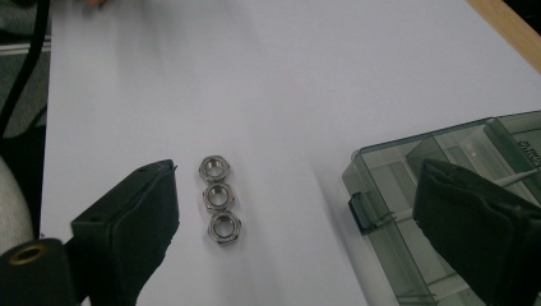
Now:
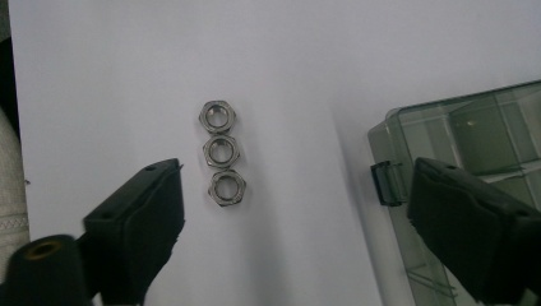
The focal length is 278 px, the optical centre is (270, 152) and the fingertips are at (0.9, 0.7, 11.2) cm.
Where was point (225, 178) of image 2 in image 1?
[222, 220]
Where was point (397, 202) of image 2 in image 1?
[373, 225]
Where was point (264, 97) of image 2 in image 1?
[253, 152]
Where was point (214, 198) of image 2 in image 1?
[213, 236]
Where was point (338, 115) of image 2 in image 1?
[315, 163]
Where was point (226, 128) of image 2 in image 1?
[222, 177]
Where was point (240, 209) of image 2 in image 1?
[236, 249]
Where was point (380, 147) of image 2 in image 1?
[352, 183]
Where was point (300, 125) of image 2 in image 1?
[284, 173]
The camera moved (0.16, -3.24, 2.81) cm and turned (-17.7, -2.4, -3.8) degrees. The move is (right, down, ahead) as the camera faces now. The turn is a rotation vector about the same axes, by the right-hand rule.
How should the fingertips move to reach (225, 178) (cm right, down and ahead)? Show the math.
In image 1: (222, 220)
Lens distortion: small
Without the rotation = (222, 220) rotated by (17.7, 2.4, 3.8) degrees = (234, 130)
Disparity in y = 130 - 178 = -48 px
Pixels from centre = 130 - 152 = -22 px
Depth = (focal length * move down - pixels from centre * move ahead) / disparity = (278 * (-3.24) - (-22) * 2.81) / (-48) = (-900.72 - (-61.82)) / (-48) = -838.9 / (-48) = 17.5 cm
Right of the camera = (x - centre x) * depth / focal length = (225 - 270) * 17.5 / 278 = -2.8 cm
Down from the camera = (y - centre y) * depth / focal length = (178 - 152) * 17.5 / 278 = 1.6 cm
Offset = (right, down, depth) - fingertips = (-2.8, 1.6, 17.5) - (0.9, 0.7, 11.2) = (-3.7, 0.9, 6.3) cm
Between the fingers? no
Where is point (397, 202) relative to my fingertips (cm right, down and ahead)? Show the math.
In image 1: (373, 225)
Lens distortion: small
Without the rotation = (373, 225) rotated by (17.7, 2.4, 3.8) degrees = (380, 145)
Disparity in y = 145 - 202 = -57 px
Pixels from centre = 145 - 152 = -7 px
Depth = (focal length * move down - pixels from centre * move ahead) / disparity = (278 * (-3.24) - (-7) * 2.81) / (-57) = (-900.72 - (-19.67)) / (-57) = -881.05 / (-57) = 15.5 cm
Right of the camera = (x - centre x) * depth / focal length = (397 - 270) * 15.5 / 278 = 7.1 cm
Down from the camera = (y - centre y) * depth / focal length = (202 - 152) * 15.5 / 278 = 2.8 cm
Offset = (right, down, depth) - fingertips = (7.1, 2.8, 15.5) - (0.9, 0.7, 11.2) = (6.2, 2.1, 4.3) cm
Between the fingers? no
